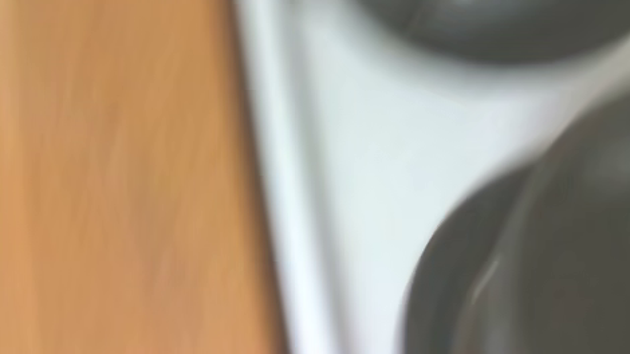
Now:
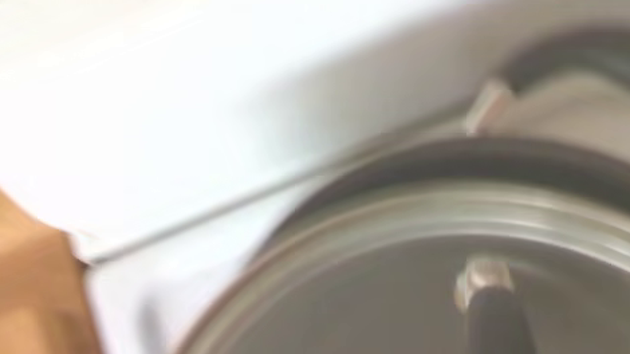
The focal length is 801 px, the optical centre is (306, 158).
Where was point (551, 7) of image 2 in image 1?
out of view
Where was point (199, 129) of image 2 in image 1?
out of view
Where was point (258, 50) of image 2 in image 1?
out of view
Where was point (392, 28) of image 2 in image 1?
out of view
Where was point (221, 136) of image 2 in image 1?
out of view
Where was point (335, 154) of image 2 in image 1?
out of view
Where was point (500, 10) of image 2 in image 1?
out of view
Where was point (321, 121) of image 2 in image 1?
out of view
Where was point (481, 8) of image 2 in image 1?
out of view
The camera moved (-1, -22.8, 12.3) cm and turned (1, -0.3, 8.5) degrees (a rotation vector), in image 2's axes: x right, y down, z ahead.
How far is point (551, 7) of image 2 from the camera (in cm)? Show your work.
Same point in image 1: out of view, so can't triangulate
Depth by eye ≈ 33.5 cm
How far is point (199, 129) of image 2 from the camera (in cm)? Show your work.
Same point in image 1: out of view, so can't triangulate
Depth by eye ≈ 33.0 cm
